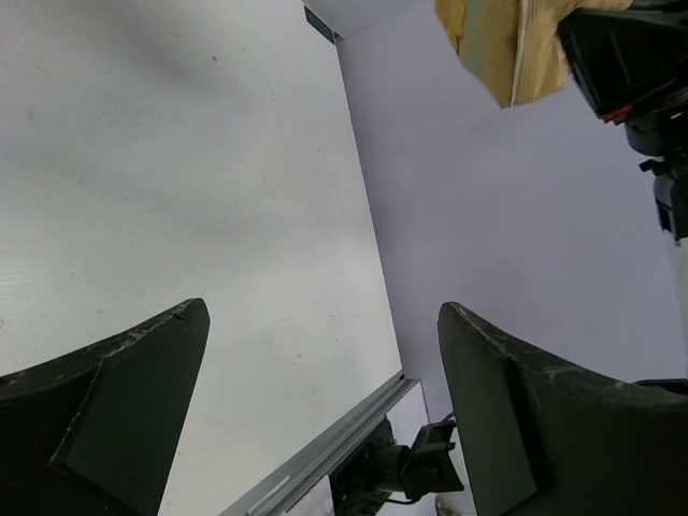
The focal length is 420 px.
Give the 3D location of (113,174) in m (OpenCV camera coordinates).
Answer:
(-0.188, -0.074, 0.354)

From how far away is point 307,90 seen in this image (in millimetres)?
700

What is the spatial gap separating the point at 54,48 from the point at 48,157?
0.304 ft

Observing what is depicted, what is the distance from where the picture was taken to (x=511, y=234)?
2.554 feet

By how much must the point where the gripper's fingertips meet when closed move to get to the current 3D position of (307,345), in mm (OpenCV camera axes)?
(-32, 93, 409)

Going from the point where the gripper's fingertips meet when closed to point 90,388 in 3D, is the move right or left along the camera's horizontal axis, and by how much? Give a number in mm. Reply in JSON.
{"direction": "left", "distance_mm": 43}

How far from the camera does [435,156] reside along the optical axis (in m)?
0.831

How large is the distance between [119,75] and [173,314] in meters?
0.347

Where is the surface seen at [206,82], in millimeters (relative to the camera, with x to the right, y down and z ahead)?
(-148, -206, 481)

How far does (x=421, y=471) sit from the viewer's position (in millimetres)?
541

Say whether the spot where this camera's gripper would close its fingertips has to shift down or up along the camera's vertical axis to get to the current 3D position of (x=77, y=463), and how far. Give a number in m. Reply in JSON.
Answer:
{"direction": "down", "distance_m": 0.021}

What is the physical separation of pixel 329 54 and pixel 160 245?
23.41 inches

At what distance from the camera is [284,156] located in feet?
1.961

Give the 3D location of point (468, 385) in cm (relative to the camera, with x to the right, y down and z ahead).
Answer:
(3.6, 3.4, 11.5)

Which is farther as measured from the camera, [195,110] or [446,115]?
[446,115]

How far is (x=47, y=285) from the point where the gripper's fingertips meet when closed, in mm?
243

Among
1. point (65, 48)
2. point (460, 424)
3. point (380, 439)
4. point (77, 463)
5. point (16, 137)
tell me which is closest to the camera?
point (77, 463)

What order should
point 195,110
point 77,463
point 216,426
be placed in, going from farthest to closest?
point 195,110 > point 216,426 > point 77,463

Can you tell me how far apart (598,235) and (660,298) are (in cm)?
13.6

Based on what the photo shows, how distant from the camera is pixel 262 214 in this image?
1.729 ft

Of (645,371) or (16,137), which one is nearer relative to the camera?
(16,137)

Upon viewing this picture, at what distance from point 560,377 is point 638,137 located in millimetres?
384

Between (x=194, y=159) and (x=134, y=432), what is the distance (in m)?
0.385

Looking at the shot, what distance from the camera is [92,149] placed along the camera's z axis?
34.2 centimetres

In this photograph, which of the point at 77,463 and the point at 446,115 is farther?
the point at 446,115

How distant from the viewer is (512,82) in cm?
29.2

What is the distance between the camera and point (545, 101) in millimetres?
740
